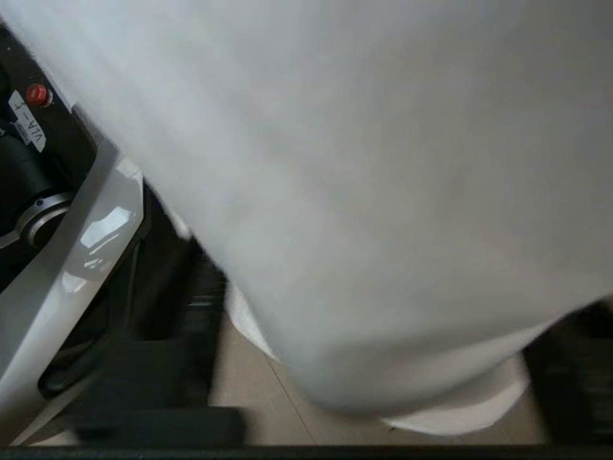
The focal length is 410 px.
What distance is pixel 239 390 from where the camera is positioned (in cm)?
69.6

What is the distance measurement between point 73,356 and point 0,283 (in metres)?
0.175

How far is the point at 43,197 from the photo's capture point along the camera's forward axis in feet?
1.792

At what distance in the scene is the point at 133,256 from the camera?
1.665 feet

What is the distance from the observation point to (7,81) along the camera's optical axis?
1.796 feet

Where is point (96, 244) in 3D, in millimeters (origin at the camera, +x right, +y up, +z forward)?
(-247, -17, 496)

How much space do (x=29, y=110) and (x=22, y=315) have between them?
0.247m

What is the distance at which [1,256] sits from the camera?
57.7 centimetres

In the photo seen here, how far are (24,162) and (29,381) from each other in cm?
27.7

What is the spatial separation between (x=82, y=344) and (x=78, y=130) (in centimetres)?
26.2

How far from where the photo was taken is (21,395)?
1.641 feet

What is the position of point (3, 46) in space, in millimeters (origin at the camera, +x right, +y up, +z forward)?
(-387, 234, 545)

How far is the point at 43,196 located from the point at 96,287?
0.150 meters

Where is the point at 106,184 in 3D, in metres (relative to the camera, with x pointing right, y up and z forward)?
(-0.234, 0.053, 0.494)

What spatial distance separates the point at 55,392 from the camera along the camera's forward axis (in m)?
0.515

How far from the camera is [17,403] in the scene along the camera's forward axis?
502 mm

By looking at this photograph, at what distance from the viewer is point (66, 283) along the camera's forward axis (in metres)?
0.496

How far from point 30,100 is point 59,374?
0.334 m
